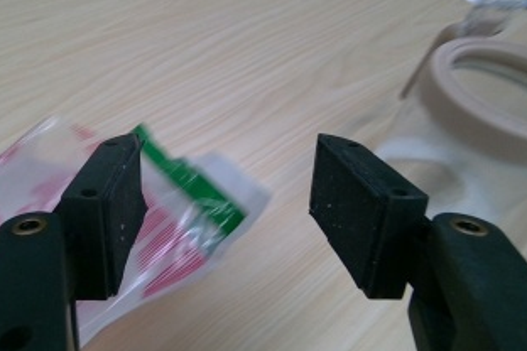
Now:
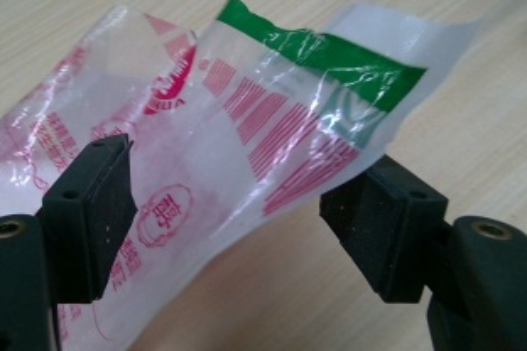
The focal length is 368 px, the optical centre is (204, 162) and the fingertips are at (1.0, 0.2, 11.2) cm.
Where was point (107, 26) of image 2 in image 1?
[38, 132]
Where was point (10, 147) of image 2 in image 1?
out of view
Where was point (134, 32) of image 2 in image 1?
[60, 138]
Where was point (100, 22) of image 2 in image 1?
[33, 129]
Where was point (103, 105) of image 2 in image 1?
[28, 194]
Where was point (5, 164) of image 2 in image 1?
out of view
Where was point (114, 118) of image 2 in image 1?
[36, 206]
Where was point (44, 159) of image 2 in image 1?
out of view
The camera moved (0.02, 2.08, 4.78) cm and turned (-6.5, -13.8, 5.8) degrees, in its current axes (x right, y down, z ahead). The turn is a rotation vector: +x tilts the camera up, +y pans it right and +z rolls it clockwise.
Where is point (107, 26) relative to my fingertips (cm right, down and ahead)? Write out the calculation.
Match in image 1: (38, 132)
Lens distortion: small
Without the rotation = (38, 132) rotated by (6.5, 13.8, -5.8) degrees = (130, 105)
Disparity in y = 105 - 26 = 79 px
Pixels from centre = 105 - 162 = -57 px
Depth = (focal length * move down - pixels from centre * move ahead) / disparity = (368 * 2.08 - (-57) * 4.78) / 79 = (765.44 - (-272.46)) / 79 = 1037.9 / 79 = 13.1 cm
Right of the camera = (x - centre x) * depth / focal length = (107 - 204) * 13.1 / 368 = -3.5 cm
Down from the camera = (y - centre y) * depth / focal length = (26 - 162) * 13.1 / 368 = -4.8 cm
Offset = (right, down, depth) - fingertips = (-3.5, -4.8, 13.1) - (1.0, 0.2, 11.2) = (-4.5, -5.0, 1.9) cm
Between the fingers? no
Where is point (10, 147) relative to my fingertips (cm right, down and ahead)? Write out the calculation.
Match in image 1: out of view, so can't triangulate
Depth ~ 12.8 cm
Right of the camera = (x - centre x) * depth / focal length = (10 - 204) * 12.8 / 368 = -6.7 cm
Down from the camera = (y - centre y) * depth / focal length = (147 - 162) * 12.8 / 368 = -0.5 cm
Offset = (right, down, depth) - fingertips = (-6.7, -0.5, 12.8) - (1.0, 0.2, 11.2) = (-7.7, -0.7, 1.6) cm
Between the fingers? no
